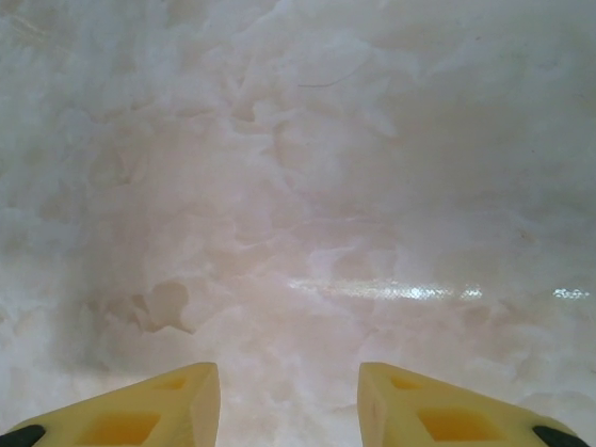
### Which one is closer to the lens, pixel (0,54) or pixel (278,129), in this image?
pixel (278,129)

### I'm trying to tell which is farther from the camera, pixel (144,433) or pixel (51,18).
pixel (51,18)

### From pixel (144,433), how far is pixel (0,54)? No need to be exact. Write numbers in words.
three hundred forty-three millimetres

